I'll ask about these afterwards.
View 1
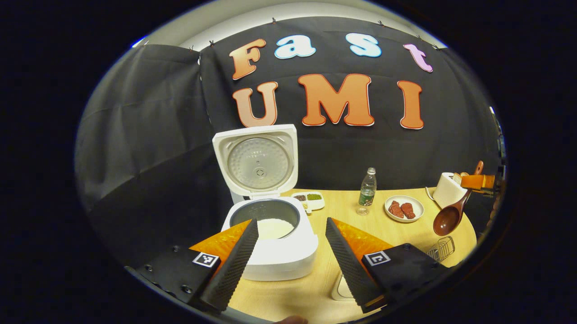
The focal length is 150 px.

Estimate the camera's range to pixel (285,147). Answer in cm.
40.5 cm.

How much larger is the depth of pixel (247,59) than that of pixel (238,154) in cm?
26.6 cm.

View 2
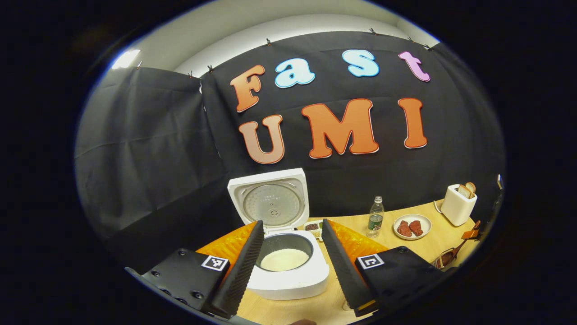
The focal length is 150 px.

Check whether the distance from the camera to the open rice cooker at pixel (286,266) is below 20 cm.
Nope.

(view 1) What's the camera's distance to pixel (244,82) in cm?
74.7 cm.

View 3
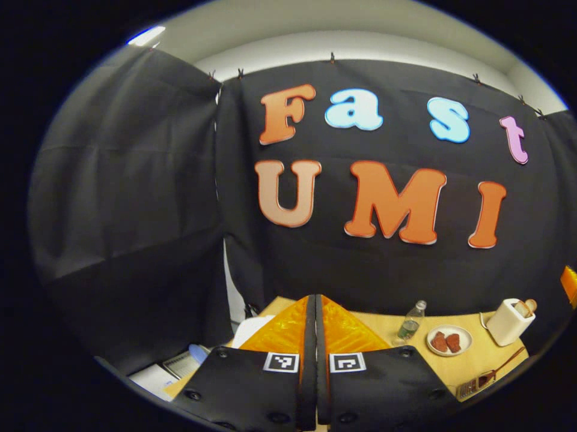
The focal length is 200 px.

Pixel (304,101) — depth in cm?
74.8 cm.

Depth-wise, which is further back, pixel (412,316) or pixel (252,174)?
Pixel (252,174).

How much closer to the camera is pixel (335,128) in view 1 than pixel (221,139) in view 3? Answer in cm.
30.2 cm.

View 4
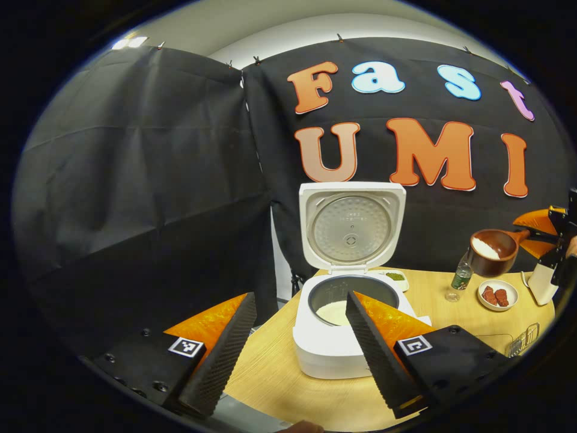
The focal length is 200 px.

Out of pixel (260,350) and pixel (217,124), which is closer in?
Pixel (260,350).

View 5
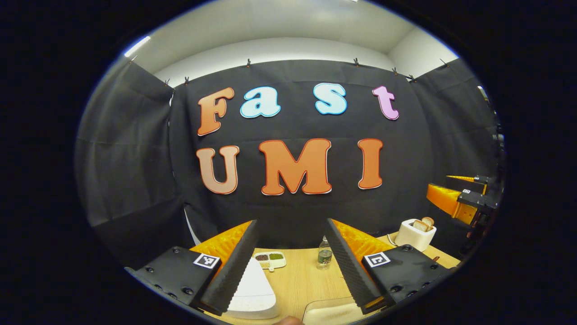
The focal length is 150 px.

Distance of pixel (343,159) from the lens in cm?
66.5 cm.

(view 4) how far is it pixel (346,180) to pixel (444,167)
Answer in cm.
43.6 cm.

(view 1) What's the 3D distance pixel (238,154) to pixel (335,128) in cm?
48.3 cm.

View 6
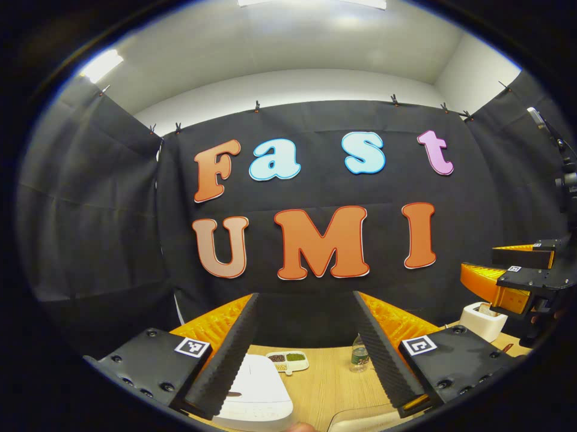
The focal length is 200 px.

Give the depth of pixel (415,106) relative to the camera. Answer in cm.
69.8 cm.

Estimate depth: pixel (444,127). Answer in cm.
62.8 cm.

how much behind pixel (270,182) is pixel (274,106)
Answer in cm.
12.6 cm.

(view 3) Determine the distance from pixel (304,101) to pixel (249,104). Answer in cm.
34.4 cm.

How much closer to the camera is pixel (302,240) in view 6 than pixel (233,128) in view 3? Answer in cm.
21.3 cm.

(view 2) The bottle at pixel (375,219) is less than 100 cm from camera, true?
Yep.

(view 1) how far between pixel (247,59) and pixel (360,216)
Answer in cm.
118.3 cm.

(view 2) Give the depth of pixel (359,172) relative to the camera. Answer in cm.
67.1 cm.

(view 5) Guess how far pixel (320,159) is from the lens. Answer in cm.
68.6 cm.

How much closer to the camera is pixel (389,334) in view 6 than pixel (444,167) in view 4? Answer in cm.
44.4 cm.

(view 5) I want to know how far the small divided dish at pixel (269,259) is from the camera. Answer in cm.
58.3 cm.

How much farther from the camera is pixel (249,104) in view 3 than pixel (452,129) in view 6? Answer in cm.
28.5 cm.

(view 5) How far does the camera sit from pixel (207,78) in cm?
82.4 cm.

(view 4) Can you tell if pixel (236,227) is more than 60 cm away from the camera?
Yep.

